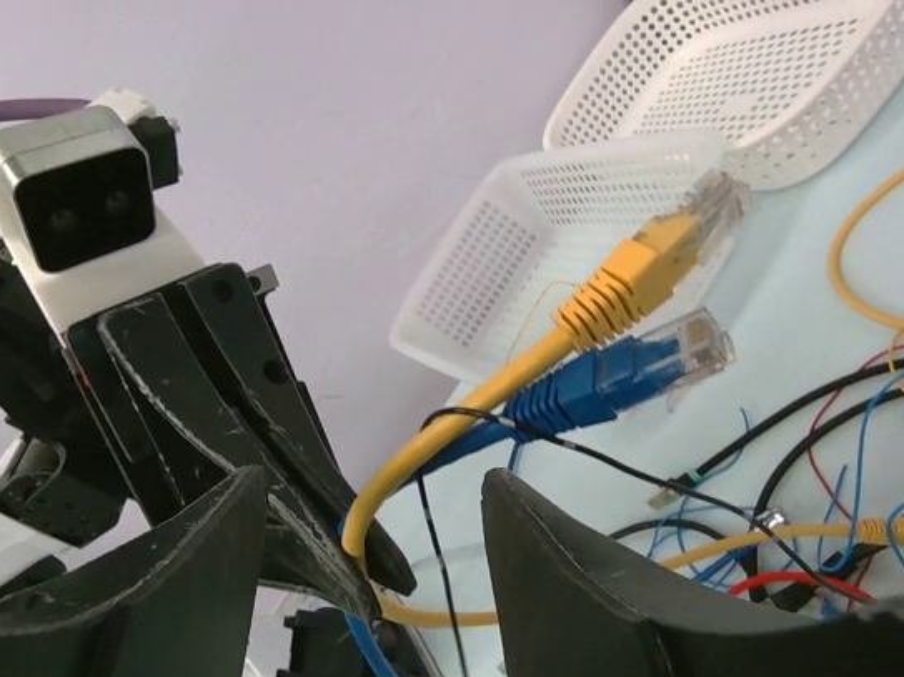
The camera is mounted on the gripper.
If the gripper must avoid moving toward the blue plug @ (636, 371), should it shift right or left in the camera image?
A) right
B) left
B)
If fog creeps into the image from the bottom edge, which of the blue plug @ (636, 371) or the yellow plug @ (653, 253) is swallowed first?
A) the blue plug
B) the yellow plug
A)
